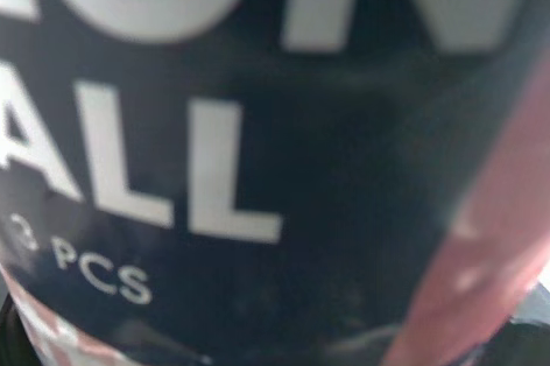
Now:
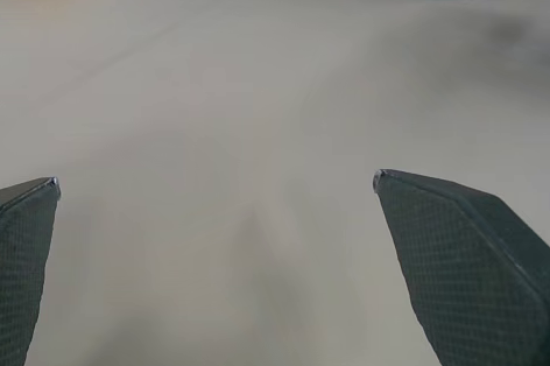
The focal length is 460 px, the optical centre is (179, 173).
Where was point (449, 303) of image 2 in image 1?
on the gripper
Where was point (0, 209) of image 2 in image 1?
on the gripper
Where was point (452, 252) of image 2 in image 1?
on the gripper
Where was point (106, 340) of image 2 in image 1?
out of view
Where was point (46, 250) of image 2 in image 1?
on the gripper
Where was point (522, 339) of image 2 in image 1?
on the gripper
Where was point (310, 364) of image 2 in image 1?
out of view
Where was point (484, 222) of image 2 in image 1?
on the gripper
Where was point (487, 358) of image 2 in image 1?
on the gripper
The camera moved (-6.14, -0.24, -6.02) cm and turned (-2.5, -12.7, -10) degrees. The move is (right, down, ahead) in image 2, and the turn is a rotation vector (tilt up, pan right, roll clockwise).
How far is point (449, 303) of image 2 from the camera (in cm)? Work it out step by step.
Same point in image 1: it moves with the camera, so can't triangulate
Depth ≈ 7.5 cm
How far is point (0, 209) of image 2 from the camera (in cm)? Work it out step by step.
Same point in image 1: it moves with the camera, so can't triangulate
Depth ≈ 7.4 cm
